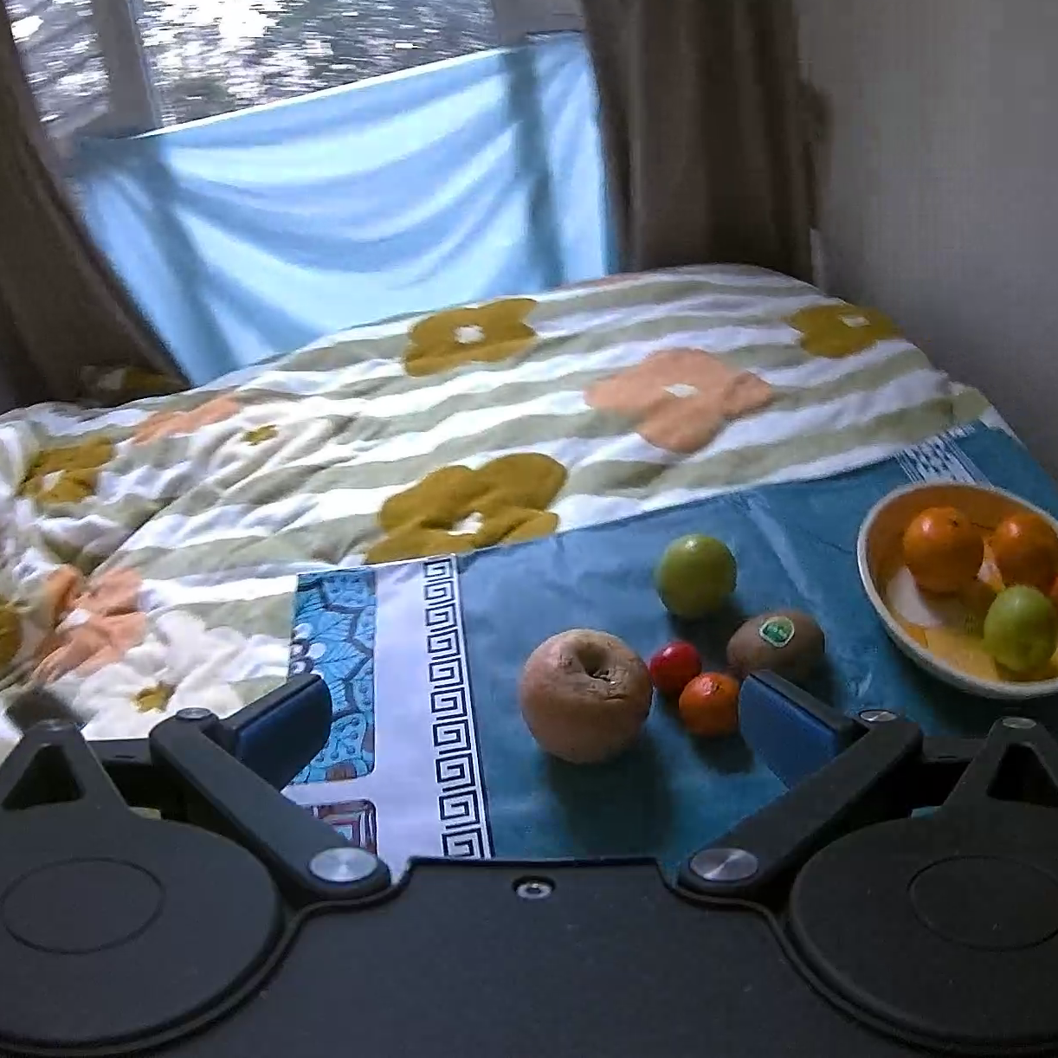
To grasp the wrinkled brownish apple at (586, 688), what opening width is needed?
Best guess: 70 millimetres.

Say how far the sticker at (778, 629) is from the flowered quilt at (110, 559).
Around 1001 millimetres, point to point.

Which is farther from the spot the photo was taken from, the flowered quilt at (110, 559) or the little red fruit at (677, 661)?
The flowered quilt is the more distant one.

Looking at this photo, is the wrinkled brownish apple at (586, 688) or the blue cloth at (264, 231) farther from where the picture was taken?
That's the blue cloth.

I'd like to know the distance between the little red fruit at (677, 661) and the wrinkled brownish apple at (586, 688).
Roughly 74 millimetres.

